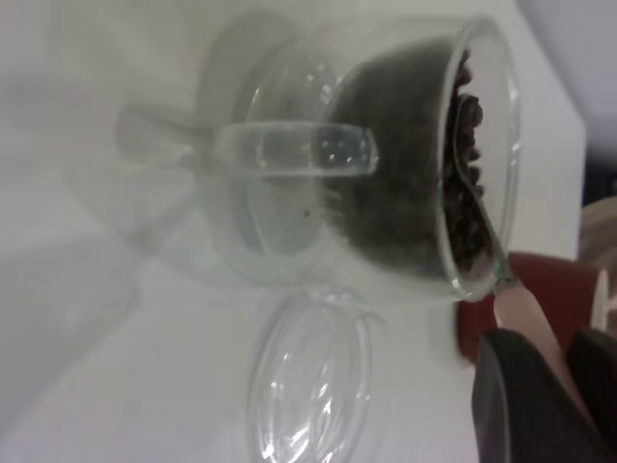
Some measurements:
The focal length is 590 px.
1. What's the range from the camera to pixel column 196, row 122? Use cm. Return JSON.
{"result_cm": 19.5}
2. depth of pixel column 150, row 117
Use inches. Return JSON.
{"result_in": 7.1}
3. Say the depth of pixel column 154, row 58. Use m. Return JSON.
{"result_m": 0.179}
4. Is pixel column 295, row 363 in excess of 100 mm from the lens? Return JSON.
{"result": true}
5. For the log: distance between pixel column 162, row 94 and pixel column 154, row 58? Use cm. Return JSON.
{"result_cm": 1.1}
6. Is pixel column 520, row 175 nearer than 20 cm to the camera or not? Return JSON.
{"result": false}
